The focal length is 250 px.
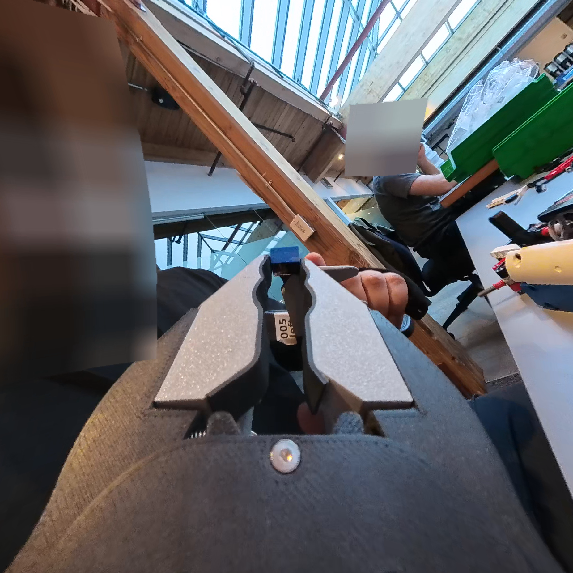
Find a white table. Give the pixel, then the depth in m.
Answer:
[553, 373], 0.146 m

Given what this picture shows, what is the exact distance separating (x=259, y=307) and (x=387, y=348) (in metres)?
0.05

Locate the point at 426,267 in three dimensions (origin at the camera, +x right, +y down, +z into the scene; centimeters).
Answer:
(89.0, -12.1, 159.9)

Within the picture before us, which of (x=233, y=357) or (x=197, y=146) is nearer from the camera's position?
(x=233, y=357)

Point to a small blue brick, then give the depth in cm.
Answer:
[285, 256], 13.8 cm

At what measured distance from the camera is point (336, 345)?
0.263ft

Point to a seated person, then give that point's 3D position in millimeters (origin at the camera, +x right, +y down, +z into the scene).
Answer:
(415, 212), at (732, -422, 1423)

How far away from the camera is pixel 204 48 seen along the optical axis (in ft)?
7.58

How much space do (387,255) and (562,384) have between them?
1.48m

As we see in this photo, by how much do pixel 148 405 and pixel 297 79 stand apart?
622.5cm

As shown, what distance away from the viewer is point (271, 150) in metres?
1.32

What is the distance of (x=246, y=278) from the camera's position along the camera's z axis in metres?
0.11

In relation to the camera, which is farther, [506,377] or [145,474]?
[506,377]

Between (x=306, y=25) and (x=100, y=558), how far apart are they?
6.58m

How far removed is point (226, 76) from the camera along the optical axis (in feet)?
9.74

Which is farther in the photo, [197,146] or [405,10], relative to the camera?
[405,10]

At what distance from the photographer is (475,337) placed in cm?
145.8

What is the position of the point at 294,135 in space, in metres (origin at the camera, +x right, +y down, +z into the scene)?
(0.160, -2.987, 4.885)

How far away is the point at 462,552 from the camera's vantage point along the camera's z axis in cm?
3.9

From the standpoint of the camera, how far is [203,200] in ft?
10.15
